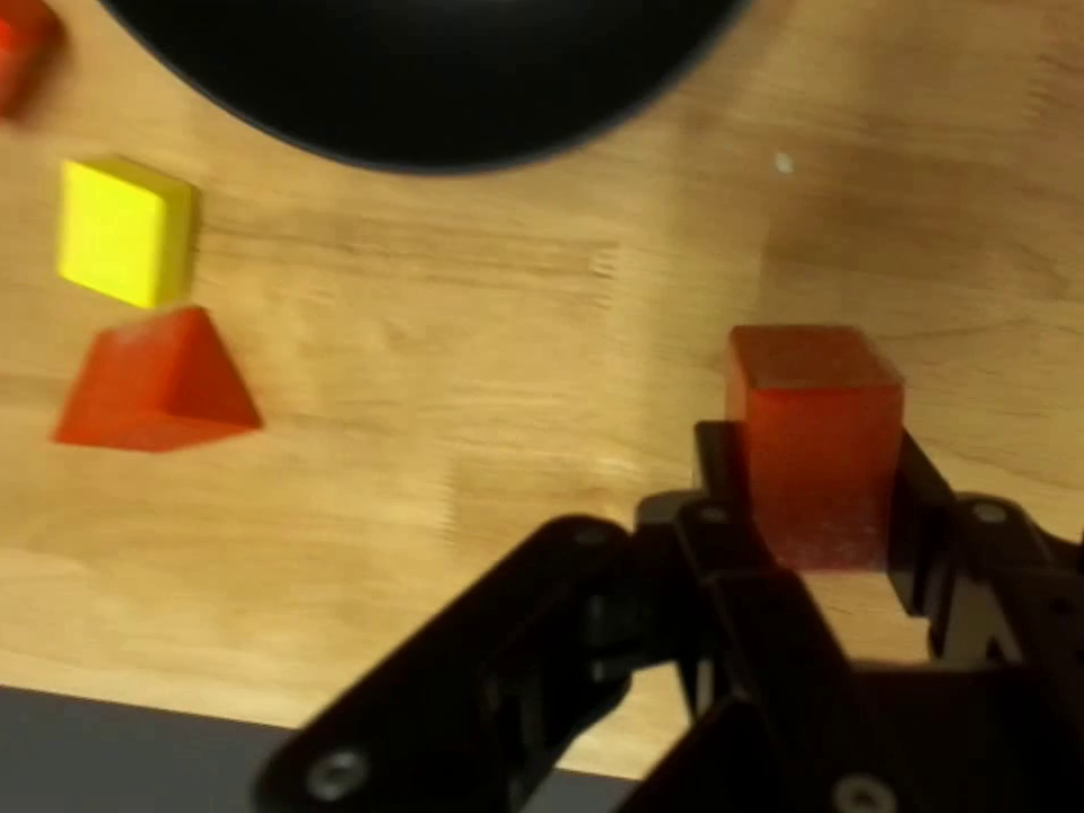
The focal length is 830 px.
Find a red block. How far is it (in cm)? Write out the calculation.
Pixel: (824, 452)
Edges: (743, 449), (900, 449)
Apparent span = 900 - 743 = 157 px
True span: about 2.8 cm
Depth = focal length * true span / apparent span = 830 * 2.8 / 157 = 14.8 cm
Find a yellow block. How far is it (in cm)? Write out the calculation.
Pixel: (120, 230)
Edges: (123, 301), (132, 162)
Apparent span = sqrt((132 - 123)^2 + (301 - 162)^2) = 139 px
True span: about 4.2 cm
Depth = focal length * true span / apparent span = 830 * 4.2 / 139 = 25.1 cm
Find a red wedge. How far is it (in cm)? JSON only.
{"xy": [154, 388], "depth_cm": 25.2}
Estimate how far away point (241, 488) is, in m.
0.302
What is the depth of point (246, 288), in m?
0.271
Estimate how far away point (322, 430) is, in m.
0.290
